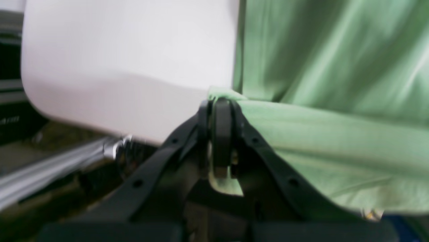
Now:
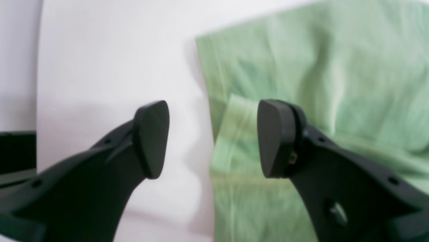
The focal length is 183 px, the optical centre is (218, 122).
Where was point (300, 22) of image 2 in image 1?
out of view
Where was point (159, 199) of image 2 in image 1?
[174, 76]
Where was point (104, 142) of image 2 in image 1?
on the gripper
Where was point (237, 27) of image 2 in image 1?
out of view
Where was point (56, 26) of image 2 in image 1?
out of view
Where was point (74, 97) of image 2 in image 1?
out of view
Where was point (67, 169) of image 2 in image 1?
on the gripper
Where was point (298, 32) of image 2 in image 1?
out of view
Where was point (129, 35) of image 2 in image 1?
out of view
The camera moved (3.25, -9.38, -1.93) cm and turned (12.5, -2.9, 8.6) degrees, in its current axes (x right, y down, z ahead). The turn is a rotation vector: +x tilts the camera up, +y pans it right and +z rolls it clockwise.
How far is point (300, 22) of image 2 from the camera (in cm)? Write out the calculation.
In image 1: out of view, so can't triangulate
Depth by eye ≈ 18.6 cm
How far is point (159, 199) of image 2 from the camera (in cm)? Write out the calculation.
In image 1: (174, 76)
Lens distortion: small
Corrected for the turn = (174, 76) rotated by (-12.5, 2.9, -8.6) degrees = (182, 123)
Disparity in y = 123 − 199 = -76 px
Pixels from centre = 123 − 122 = 1 px
Depth = (focal length × move down − pixels from centre × move ahead) / disparity = (183 × (-9.38) − 1 × (-1.93)) / (-76) = (-1716.54 − (-1.93)) / (-76) = -1714.61 / (-76) = 22.6 cm
